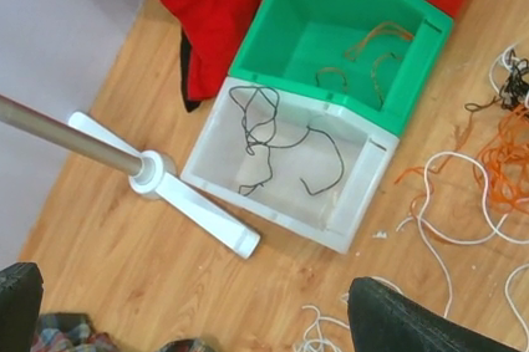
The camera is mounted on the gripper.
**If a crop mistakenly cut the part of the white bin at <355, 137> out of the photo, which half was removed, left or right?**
right

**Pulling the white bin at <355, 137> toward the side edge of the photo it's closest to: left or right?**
right

